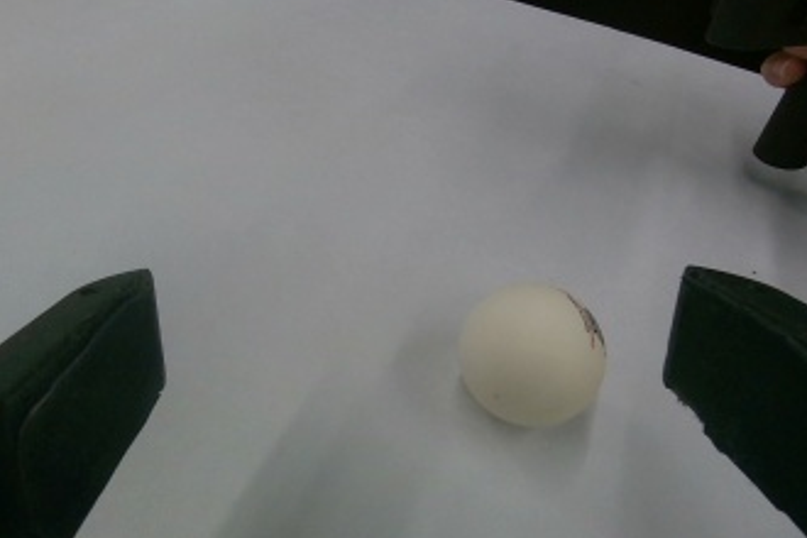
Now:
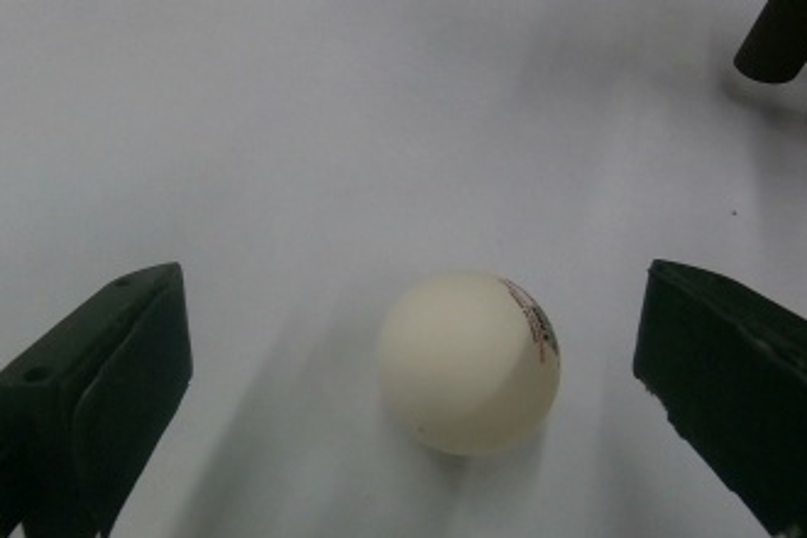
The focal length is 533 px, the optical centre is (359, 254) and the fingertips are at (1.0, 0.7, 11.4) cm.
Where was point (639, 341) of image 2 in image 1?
[670, 349]
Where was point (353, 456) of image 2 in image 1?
[432, 425]
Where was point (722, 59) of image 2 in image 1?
[743, 149]
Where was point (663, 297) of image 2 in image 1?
[698, 304]
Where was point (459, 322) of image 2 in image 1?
[528, 314]
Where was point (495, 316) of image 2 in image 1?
[555, 311]
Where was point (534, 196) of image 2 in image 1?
[580, 245]
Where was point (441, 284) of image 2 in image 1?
[512, 289]
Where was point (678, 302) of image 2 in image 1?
[715, 310]
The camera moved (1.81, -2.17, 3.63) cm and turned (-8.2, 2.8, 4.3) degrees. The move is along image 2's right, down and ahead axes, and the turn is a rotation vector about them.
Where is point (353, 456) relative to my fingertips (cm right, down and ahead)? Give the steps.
Match in image 1: (432, 425)
Lens distortion: small
Without the rotation = (432, 425) rotated by (8.2, -2.8, -4.3) degrees = (413, 339)
Disparity in y = 339 - 456 = -117 px
Pixels from centre = 339 - 254 = 85 px
Depth = (focal length * move down - pixels from centre * move ahead) / disparity = (533 * (-2.17) - 85 * 3.63) / (-117) = (-1156.61 - 308.55) / (-117) = -1465.16 / (-117) = 12.5 cm
Right of the camera = (x - centre x) * depth / focal length = (353 - 359) * 12.5 / 533 = -0.1 cm
Down from the camera = (y - centre y) * depth / focal length = (456 - 254) * 12.5 / 533 = 4.7 cm
From the fingertips = (right, down, depth) - fingertips = (-0.1, 4.7, 12.5) - (1.0, 0.7, 11.4) = (-1.1, 4.0, 1.1) cm
If I closed now, would that point be between the fingertips? no
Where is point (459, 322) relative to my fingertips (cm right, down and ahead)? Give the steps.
Match in image 1: (528, 314)
Lens distortion: small
Without the rotation = (528, 314) rotated by (8.2, -2.8, -4.3) degrees = (500, 226)
Disparity in y = 226 - 322 = -96 px
Pixels from centre = 226 - 254 = -28 px
Depth = (focal length * move down - pixels from centre * move ahead) / disparity = (533 * (-2.17) - (-28) * 3.63) / (-96) = (-1156.61 - (-101.64)) / (-96) = -1054.97 / (-96) = 11.0 cm
Right of the camera = (x - centre x) * depth / focal length = (459 - 359) * 11.0 / 533 = 2.1 cm
Down from the camera = (y - centre y) * depth / focal length = (322 - 254) * 11.0 / 533 = 1.4 cm
From the fingertips = (right, down, depth) - fingertips = (2.1, 1.4, 11.0) - (1.0, 0.7, 11.4) = (1.1, 0.7, -0.4) cm
If I closed now, would that point be between the fingertips? yes
